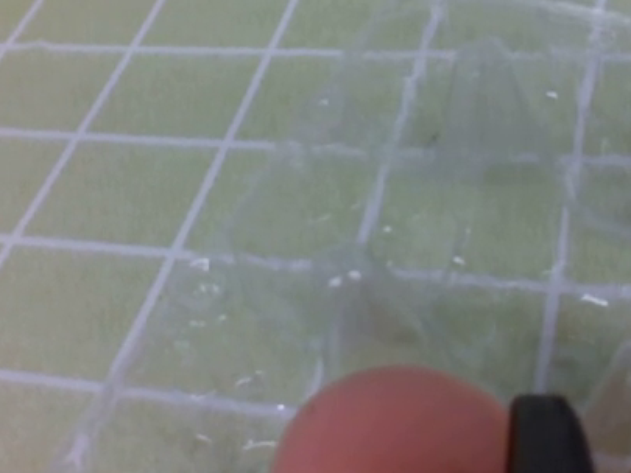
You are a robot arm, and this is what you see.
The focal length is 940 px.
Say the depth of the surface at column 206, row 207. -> 25.4 centimetres
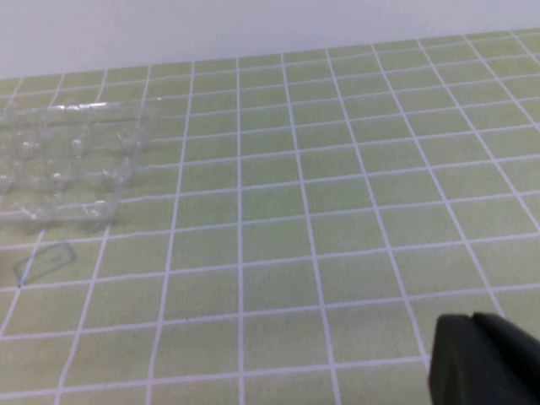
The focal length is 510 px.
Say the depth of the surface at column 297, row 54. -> 52.4 centimetres
